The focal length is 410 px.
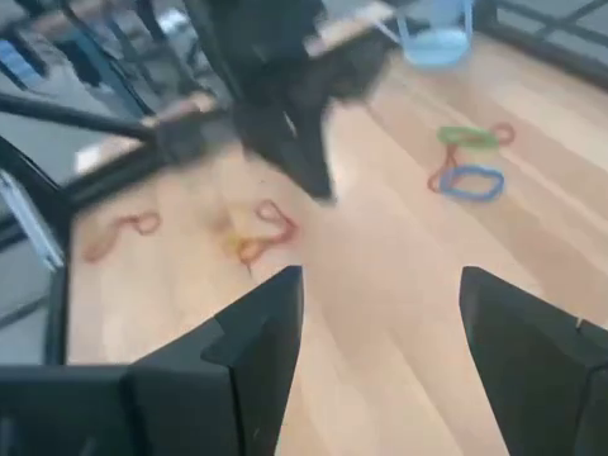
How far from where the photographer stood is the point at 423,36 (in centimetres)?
64.6

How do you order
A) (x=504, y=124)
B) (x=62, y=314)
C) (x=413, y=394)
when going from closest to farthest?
(x=413, y=394), (x=504, y=124), (x=62, y=314)

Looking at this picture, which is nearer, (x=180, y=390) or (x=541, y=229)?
(x=180, y=390)

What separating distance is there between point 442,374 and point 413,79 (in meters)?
0.452

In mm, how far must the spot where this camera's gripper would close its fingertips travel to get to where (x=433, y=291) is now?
293

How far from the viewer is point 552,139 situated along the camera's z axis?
0.445 meters

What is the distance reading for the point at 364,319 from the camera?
38.6 cm

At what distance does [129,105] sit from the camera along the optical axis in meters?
2.075

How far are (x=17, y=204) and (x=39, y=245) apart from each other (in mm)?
64

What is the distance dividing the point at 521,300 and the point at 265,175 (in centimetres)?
51.6

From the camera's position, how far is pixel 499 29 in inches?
23.58

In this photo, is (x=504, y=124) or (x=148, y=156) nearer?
(x=504, y=124)

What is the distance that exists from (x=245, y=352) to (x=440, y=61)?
0.647 m

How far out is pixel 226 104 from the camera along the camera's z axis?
299 millimetres

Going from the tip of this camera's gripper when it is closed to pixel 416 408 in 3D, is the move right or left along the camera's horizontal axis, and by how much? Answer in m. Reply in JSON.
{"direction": "right", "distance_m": 0.070}

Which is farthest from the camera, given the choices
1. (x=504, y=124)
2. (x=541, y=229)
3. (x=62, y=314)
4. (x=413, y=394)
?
(x=62, y=314)

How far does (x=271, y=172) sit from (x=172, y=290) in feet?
0.668

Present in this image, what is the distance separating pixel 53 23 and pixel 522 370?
2.020m

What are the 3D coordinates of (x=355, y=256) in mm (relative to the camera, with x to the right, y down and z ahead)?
(56, 30, 436)

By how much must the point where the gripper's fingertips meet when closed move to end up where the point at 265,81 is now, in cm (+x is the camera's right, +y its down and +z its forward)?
(-4.7, -12.1, 18.2)

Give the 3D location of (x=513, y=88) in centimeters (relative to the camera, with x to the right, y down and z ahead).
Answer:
(28.2, -18.9, 52.2)

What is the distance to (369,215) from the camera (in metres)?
0.466

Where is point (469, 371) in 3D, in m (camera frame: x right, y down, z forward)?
(0.135, 0.117, 0.322)

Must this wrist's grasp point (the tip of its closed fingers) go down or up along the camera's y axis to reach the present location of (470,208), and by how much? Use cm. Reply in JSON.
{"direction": "up", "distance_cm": 3.9}

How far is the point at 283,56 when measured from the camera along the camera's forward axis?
28.6 cm

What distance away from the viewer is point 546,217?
1.266ft

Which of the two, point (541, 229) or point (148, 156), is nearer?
point (541, 229)
